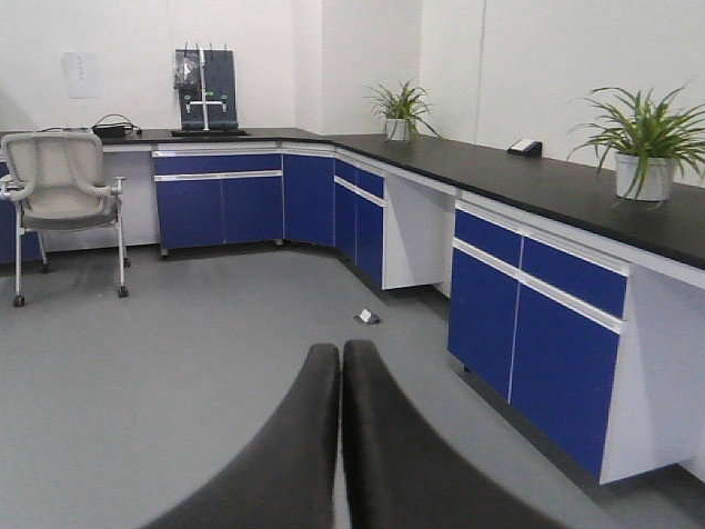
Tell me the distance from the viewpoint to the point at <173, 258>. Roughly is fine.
roughly 351 cm
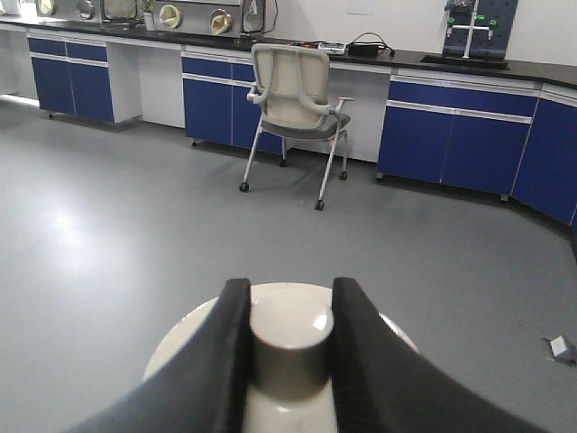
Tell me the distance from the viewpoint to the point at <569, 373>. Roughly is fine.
roughly 148 cm
